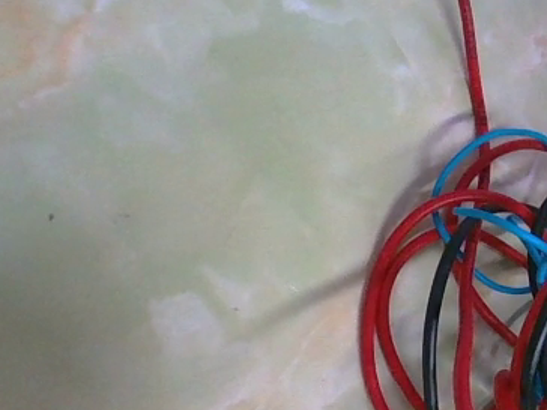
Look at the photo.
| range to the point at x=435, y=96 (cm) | 17.3 |
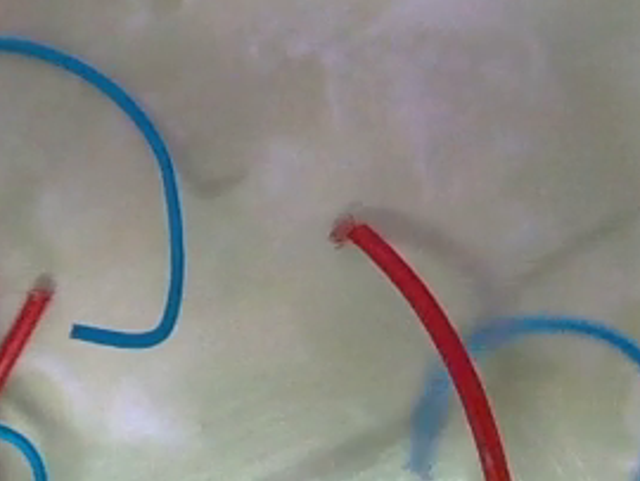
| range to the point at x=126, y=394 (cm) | 14.0 |
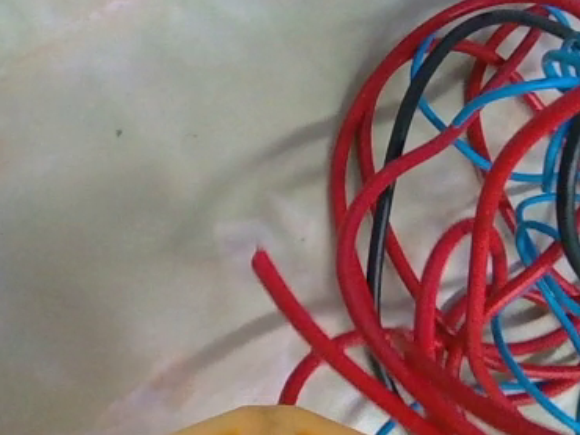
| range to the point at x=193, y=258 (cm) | 12.3 |
